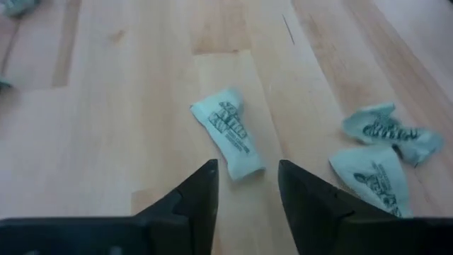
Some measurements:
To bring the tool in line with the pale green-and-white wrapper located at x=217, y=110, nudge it left.
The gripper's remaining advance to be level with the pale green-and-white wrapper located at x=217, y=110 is thirty-nine millimetres.
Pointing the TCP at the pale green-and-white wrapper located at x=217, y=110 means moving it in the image up.
